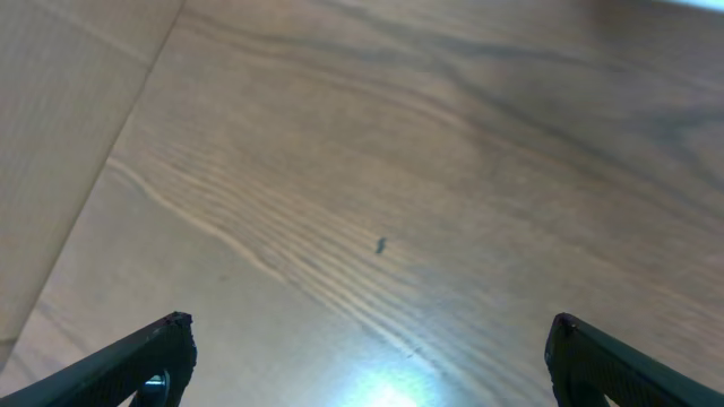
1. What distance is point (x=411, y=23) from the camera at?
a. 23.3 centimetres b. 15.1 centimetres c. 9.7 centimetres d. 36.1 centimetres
d. 36.1 centimetres
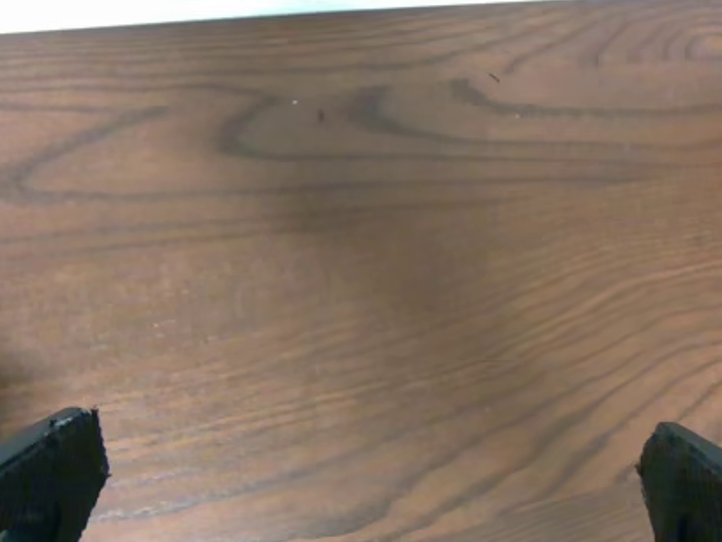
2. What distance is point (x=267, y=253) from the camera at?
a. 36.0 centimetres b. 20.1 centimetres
a. 36.0 centimetres
